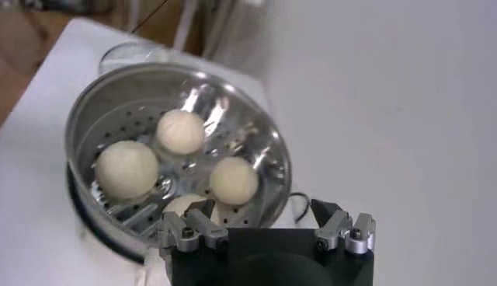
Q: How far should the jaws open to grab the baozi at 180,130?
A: 0.073m
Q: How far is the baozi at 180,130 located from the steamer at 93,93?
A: 0.120m
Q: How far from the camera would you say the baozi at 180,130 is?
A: 0.379m
